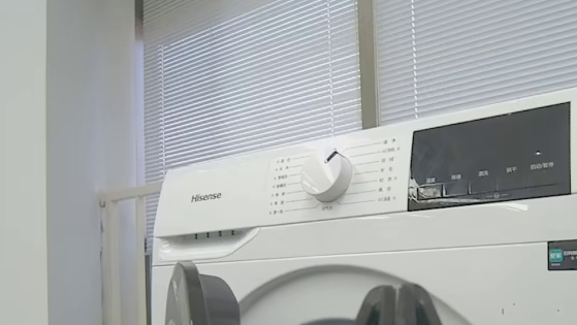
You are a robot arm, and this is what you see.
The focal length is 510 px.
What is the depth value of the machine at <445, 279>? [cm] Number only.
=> 41
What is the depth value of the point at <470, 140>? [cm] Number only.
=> 41
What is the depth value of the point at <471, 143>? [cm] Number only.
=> 41
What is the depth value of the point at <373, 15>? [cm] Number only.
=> 136
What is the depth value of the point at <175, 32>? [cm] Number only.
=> 192
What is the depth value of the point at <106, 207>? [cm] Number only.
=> 197
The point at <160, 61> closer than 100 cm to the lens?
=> no
